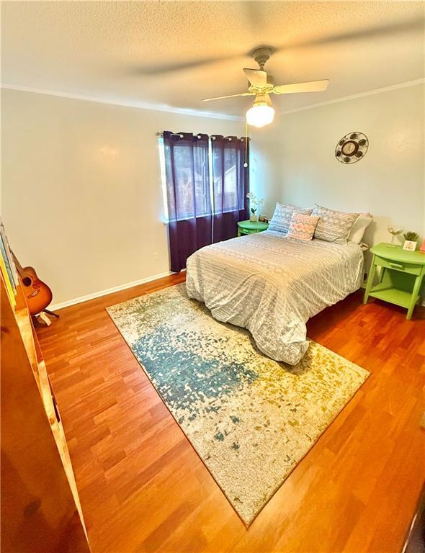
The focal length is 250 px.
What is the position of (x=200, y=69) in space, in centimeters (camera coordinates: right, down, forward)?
(-9, -165, 199)

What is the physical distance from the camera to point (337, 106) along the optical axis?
308 centimetres

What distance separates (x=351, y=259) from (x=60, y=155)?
3.35m

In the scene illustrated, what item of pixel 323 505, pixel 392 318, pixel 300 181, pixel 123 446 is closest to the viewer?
pixel 323 505

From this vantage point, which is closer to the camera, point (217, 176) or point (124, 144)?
point (124, 144)

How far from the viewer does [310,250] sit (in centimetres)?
268

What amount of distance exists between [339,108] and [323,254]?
76.4 inches

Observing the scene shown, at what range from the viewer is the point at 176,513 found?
4.00 feet

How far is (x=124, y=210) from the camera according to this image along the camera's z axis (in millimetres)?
3268

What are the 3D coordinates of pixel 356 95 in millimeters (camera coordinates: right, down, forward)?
(1658, -2091, 2881)

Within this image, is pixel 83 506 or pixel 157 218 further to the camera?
pixel 157 218

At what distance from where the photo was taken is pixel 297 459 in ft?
4.66

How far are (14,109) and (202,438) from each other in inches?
128

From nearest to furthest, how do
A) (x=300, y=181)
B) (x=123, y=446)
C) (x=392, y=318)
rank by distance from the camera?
(x=123, y=446)
(x=392, y=318)
(x=300, y=181)

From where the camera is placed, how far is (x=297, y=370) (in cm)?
201

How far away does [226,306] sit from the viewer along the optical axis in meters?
2.54

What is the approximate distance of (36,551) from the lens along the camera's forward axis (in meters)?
0.62

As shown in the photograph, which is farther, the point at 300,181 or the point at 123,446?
the point at 300,181

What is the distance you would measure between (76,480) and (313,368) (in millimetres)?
1738

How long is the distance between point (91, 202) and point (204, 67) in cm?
189

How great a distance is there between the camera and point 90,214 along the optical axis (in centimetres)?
302

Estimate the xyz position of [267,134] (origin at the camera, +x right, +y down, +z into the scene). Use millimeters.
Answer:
(871, -2248, 3945)

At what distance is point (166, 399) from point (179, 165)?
116 inches
